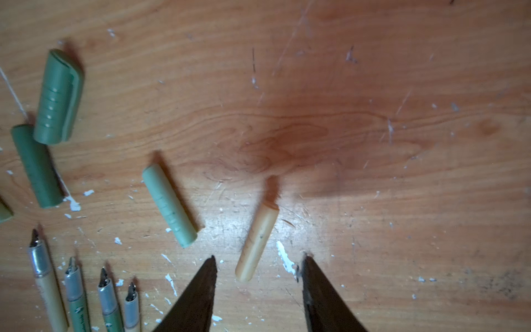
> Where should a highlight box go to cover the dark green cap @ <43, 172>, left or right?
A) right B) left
B
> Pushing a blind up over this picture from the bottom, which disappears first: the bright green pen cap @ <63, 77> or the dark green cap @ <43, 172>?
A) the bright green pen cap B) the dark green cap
B
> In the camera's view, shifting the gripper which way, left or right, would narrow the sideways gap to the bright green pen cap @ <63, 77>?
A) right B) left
B
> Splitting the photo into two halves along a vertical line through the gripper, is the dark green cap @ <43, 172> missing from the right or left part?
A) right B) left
A
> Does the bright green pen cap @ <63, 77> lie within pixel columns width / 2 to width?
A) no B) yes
A
